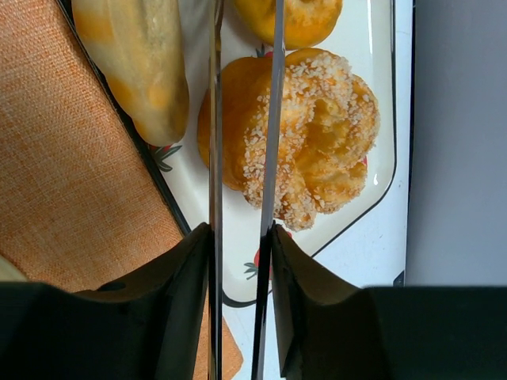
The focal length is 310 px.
If a robot asked for the item further left, in the camera's view, chose wrongly, which did it take, the sugared bun near column 329, row 110 or the bread near column 131, row 37?
the sugared bun
Someone faces the lens and wants the sugared bun near column 329, row 110. Starting from the bread near column 131, row 37, which way should they reach, their left or right?
left
If a horizontal line sweeps down the photo from its top edge, which would it touch first, the sugared bun near column 329, row 110 or the bread near column 131, row 37?
the bread
